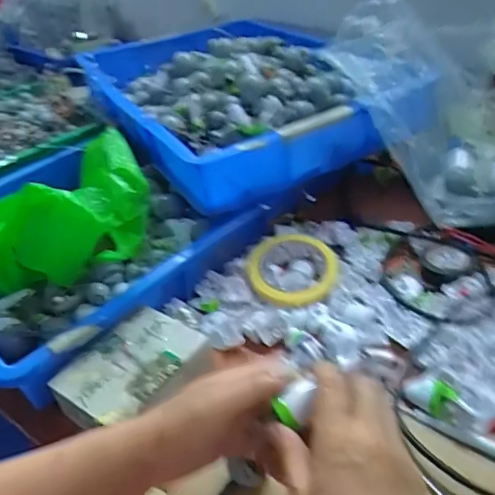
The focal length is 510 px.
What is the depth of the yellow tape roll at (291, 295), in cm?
59.1
